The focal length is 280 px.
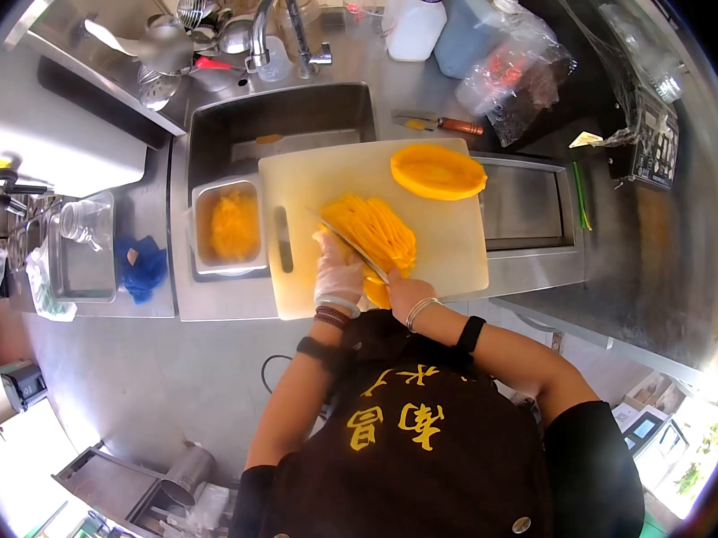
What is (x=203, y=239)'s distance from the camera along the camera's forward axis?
0.484 m

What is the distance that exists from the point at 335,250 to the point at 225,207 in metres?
0.256

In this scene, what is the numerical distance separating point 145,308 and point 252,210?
34.2 centimetres

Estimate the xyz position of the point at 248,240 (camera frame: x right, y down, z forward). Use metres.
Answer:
(-0.214, -0.055, 0.505)

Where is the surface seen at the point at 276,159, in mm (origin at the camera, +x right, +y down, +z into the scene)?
(-148, -200, 455)

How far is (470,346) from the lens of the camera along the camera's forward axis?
342 mm

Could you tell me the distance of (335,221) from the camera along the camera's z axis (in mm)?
464

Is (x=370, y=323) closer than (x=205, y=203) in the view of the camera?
No

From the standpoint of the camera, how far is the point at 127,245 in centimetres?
45.8

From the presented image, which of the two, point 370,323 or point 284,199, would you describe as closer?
point 284,199

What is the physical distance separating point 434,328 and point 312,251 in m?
0.238

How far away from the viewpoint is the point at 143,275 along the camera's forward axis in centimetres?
46.5

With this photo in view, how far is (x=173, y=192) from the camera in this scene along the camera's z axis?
477 millimetres

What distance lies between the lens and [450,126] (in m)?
0.486

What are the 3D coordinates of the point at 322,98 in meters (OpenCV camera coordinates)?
(-0.098, -0.499, 0.690)

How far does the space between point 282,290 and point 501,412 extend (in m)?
0.423

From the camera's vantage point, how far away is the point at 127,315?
476 mm

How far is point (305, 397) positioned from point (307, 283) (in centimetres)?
21.3

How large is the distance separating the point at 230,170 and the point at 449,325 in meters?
0.712

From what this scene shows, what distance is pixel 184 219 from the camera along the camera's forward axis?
48.2cm

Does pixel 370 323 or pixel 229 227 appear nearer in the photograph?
pixel 229 227
